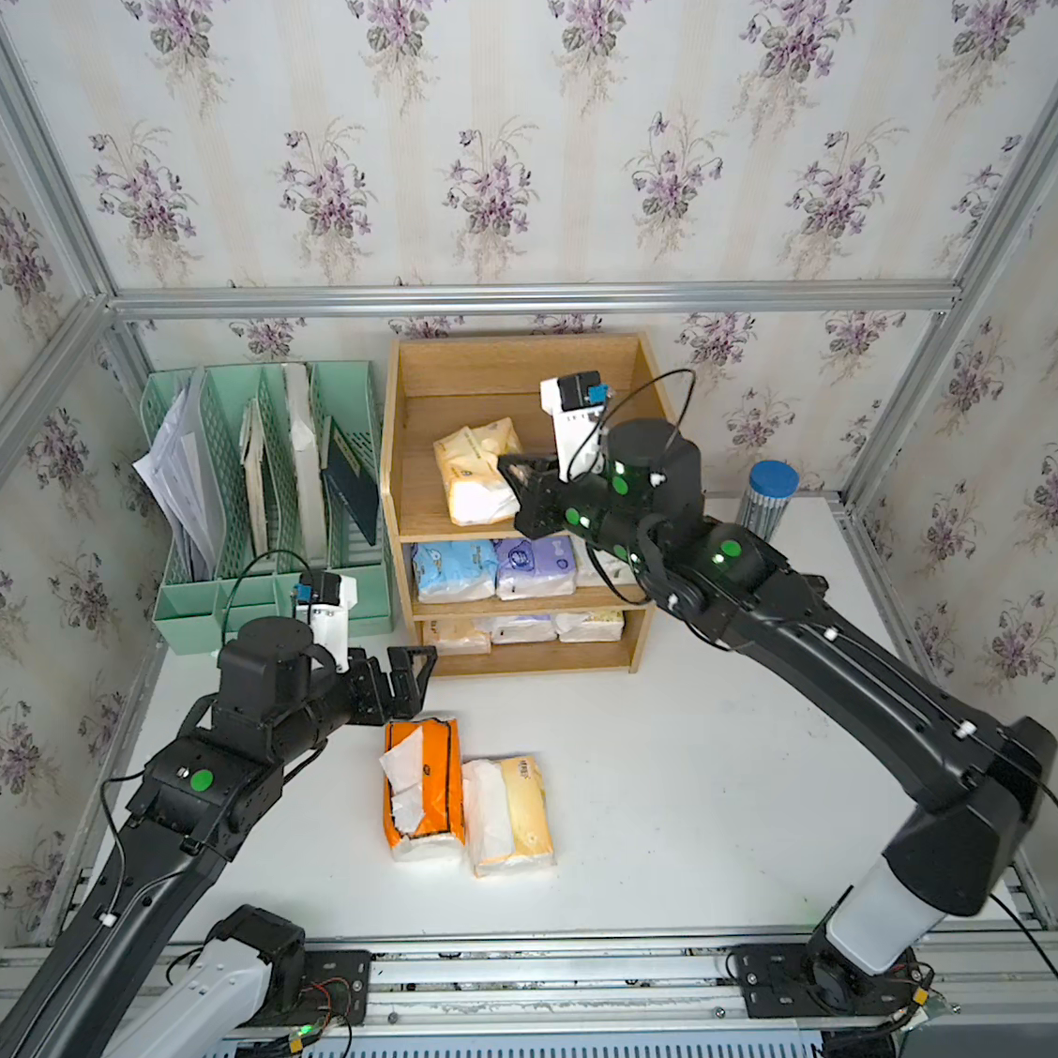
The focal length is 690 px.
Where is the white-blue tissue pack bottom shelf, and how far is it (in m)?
(526, 627), 0.979 m
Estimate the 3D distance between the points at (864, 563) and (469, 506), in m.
0.805
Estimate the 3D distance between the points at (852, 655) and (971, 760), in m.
0.091
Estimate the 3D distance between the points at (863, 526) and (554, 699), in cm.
69.9
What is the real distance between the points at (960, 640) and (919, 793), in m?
0.704
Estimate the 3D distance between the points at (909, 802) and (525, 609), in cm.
48.4
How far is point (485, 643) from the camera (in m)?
0.987
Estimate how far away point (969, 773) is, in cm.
42.8
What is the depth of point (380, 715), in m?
0.621
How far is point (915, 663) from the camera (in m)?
1.069
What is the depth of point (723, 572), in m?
0.511
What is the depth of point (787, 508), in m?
1.001
